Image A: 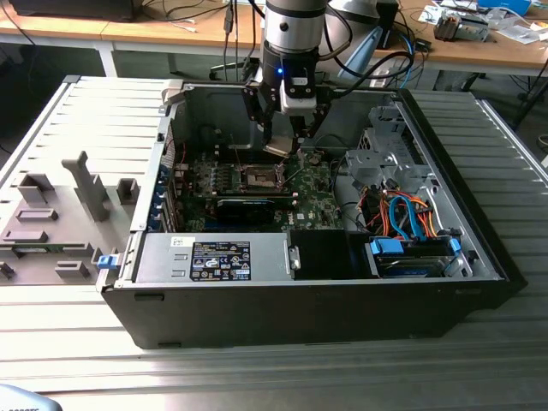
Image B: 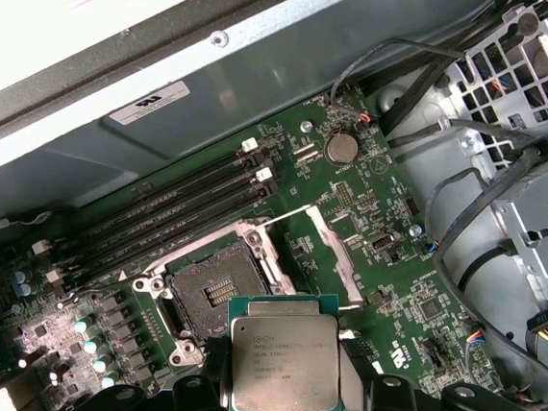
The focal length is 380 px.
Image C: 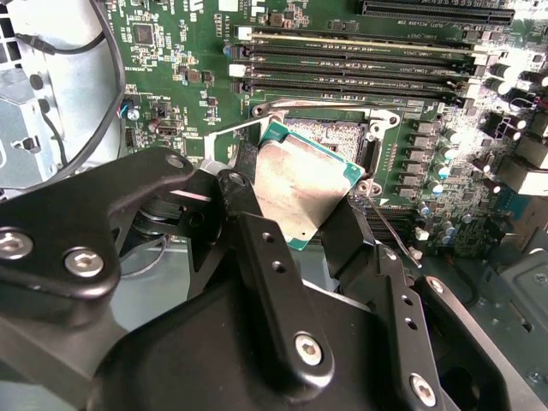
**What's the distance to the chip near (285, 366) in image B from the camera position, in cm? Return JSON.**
{"result_cm": 14.4}

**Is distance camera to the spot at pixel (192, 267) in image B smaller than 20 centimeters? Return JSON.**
{"result": false}

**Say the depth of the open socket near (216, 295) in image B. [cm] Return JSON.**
{"result_cm": 25.1}

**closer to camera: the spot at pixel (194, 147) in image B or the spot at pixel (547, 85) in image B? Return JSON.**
{"result": "spot at pixel (547, 85) in image B"}

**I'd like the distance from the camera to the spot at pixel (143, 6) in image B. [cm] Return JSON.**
{"result_cm": 26.4}

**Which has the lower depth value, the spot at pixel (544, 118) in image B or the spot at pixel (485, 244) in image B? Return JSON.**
{"result": "spot at pixel (544, 118) in image B"}

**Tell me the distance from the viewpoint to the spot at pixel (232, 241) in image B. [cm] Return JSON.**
{"result_cm": 25.3}

